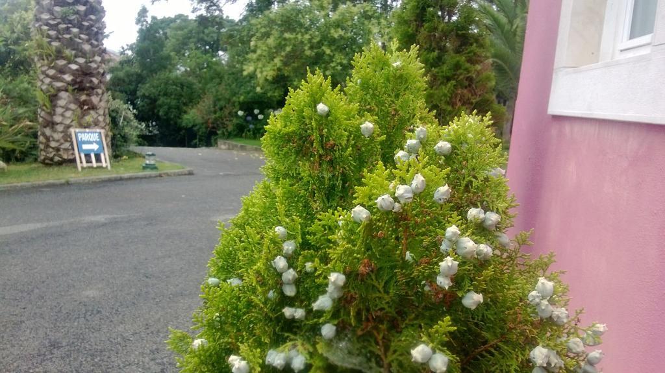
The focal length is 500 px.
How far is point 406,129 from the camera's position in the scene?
80.0 inches

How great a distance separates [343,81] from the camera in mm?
19469

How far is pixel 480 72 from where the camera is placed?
8.35 m

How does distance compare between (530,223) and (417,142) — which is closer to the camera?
(417,142)

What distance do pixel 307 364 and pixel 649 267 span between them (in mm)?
1541

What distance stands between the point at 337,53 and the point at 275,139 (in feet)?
56.9

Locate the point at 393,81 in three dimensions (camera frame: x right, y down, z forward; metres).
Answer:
(0.25, -0.43, 2.04)

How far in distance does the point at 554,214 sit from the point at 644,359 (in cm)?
113

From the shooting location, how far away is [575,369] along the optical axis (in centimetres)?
159

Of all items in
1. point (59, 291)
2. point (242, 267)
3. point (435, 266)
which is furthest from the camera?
point (59, 291)

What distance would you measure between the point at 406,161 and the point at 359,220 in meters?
0.26

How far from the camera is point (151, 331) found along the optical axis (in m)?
4.24

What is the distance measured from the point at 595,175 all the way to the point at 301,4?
17890 millimetres

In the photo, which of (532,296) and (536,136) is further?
(536,136)

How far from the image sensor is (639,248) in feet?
7.18

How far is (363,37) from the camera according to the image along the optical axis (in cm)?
1891

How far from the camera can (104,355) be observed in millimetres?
3787

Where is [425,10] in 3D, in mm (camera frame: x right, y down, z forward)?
(1382, -2629, 7527)

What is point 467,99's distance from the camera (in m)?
7.88

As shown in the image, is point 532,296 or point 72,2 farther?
point 72,2

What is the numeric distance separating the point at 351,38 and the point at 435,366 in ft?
60.9

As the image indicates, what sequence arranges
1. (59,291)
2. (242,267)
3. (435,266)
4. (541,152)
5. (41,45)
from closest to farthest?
(435,266) → (242,267) → (541,152) → (59,291) → (41,45)

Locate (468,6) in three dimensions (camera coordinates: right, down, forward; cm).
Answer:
(216, -286, 799)
